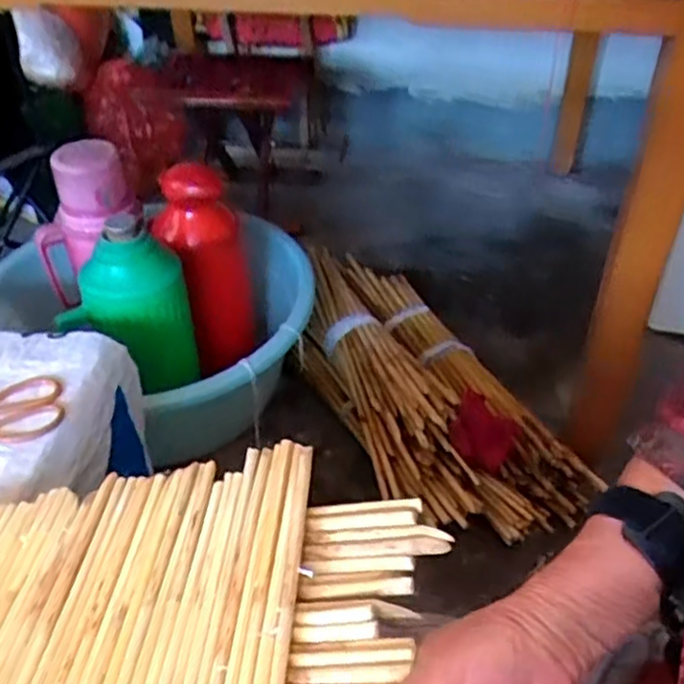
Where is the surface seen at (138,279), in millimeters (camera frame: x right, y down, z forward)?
(-236, -73, 800)

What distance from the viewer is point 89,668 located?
1.243 feet

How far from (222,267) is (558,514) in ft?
1.787

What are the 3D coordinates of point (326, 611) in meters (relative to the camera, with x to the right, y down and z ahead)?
(-0.009, 0.148, 0.379)

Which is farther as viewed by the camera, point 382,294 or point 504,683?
point 382,294

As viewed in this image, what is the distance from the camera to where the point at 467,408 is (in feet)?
2.766

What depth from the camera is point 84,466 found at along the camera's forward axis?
0.634m

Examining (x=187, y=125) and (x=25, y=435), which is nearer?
(x=25, y=435)

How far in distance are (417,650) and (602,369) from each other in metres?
0.791

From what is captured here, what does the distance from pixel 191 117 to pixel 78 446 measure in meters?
0.938

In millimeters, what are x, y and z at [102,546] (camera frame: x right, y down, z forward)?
(-156, 133, 449)

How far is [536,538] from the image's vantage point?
33.07 inches

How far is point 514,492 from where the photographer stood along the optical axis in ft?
2.783

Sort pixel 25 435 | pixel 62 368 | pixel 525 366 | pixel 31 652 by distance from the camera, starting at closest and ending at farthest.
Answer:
pixel 31 652
pixel 25 435
pixel 62 368
pixel 525 366

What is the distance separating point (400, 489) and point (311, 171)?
0.829m

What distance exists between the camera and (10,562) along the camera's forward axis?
457mm

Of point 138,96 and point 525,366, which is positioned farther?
point 138,96

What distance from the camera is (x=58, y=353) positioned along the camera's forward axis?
69.5 cm

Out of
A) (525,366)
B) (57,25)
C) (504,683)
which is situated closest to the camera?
(504,683)

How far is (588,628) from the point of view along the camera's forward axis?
339 millimetres

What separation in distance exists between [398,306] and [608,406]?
1.190 feet

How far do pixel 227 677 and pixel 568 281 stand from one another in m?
1.032

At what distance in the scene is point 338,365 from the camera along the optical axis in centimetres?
99.2
